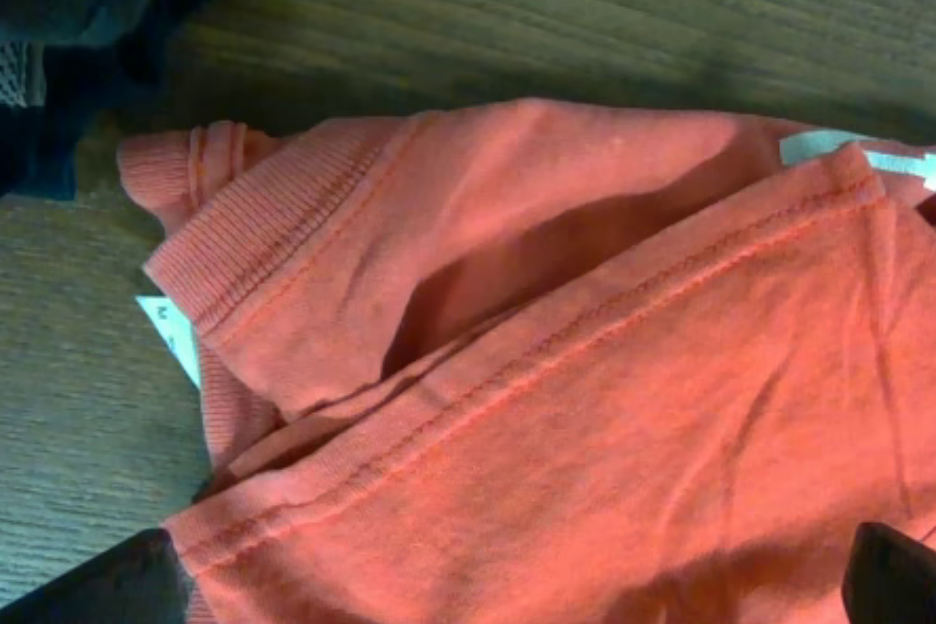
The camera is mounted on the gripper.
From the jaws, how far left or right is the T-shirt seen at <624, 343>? 2.5 centimeters right
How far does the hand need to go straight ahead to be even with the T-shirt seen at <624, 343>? 6.8 centimeters
